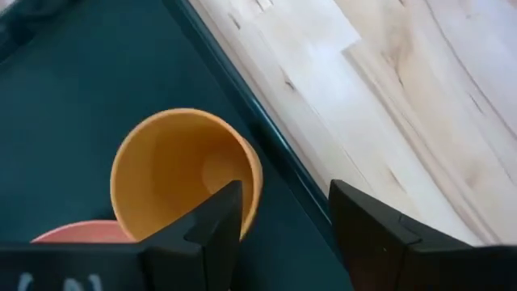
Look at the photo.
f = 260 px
Input: Up or down relative to the camera picture to get the arm pointing at the tray at 105,65? Tell me briefly.
Output: Shift up, then it points at the tray at 105,65.
Input: Tell me if the cup at 95,231 is further right than the fingers. Write 1 for yes and 0 for no.
Output: 0
Input: How far must I translate sideways so my jaws align with the tray at 105,65? Tell me briefly.
Output: I'd say 16.7 centimeters left.
Input: Does the TCP fall short of the cup at 95,231 after 4 centimeters along its heading? Write 1 for yes and 0 for no.
Output: 1
Input: To aim at the cup at 95,231, must I shift up or down in what my camera sees? Tell me briefly.
Output: Move the hand down.
